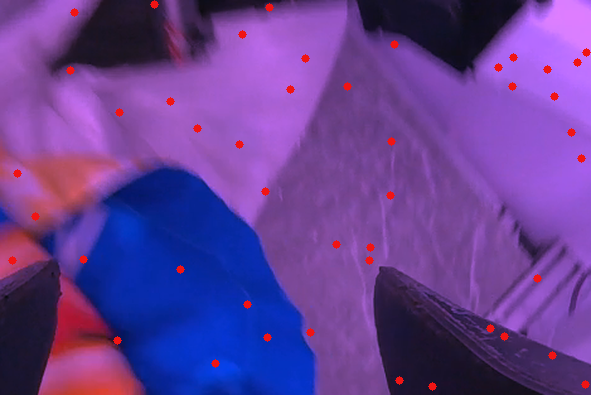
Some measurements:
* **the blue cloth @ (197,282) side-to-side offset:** Left 0.016 m.
